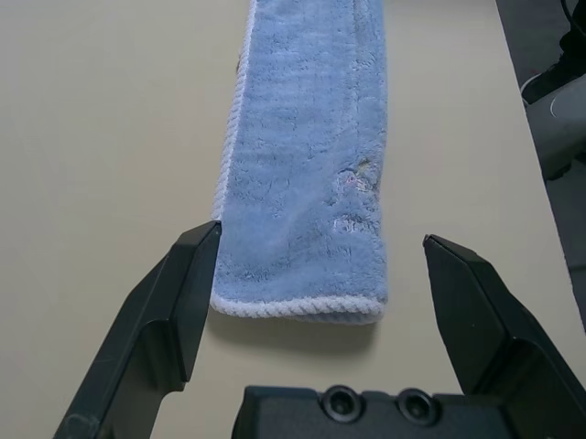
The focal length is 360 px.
Q: Where along the depth axis is the spot at pixel column 511, row 303, counting from the camera, in cm? A rough figure will do. Format: JSON
A: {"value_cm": 8}
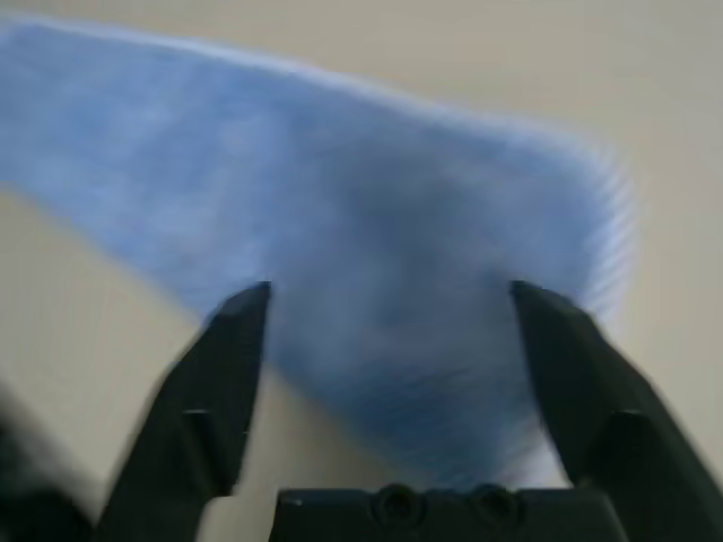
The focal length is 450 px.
Q: Where along the depth axis is the spot at pixel column 154, row 47, counting from the camera, in cm? A rough figure will do. Format: JSON
A: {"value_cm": 26}
